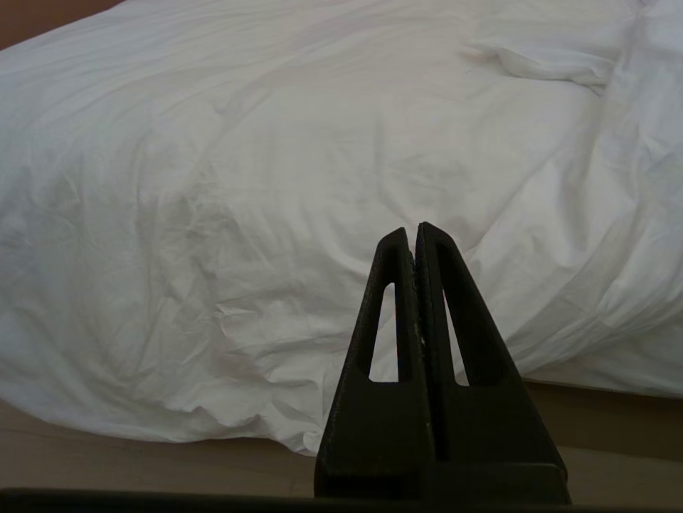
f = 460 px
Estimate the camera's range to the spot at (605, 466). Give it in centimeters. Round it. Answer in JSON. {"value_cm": 79}
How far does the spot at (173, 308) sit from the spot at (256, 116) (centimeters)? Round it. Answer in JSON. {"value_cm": 25}
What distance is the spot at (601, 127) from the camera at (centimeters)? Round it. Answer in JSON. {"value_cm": 42}
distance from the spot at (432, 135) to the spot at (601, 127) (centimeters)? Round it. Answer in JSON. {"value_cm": 17}
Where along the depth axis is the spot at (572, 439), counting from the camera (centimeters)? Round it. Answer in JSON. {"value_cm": 82}
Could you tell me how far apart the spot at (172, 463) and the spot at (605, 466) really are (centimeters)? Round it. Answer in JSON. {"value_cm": 79}
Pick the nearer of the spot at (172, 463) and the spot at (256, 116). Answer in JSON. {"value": "spot at (256, 116)"}
